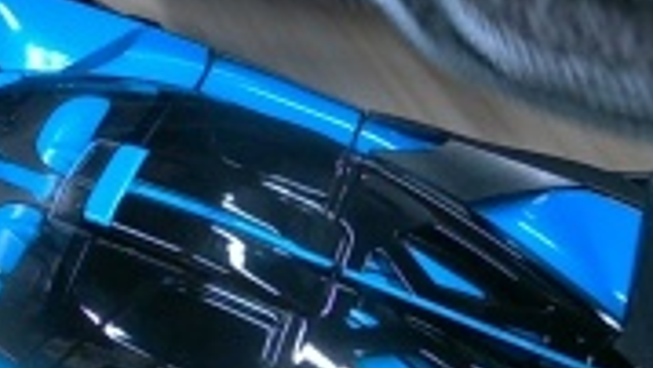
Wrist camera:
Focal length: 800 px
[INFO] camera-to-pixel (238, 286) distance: 9.9 cm
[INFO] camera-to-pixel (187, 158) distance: 10.7 cm
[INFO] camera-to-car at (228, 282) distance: 9.9 cm
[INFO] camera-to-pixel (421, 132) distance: 11.5 cm
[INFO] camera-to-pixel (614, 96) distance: 12.3 cm
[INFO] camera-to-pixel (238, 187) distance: 10.5 cm
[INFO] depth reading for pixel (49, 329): 9.5 cm
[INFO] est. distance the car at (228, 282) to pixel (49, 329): 2.3 cm
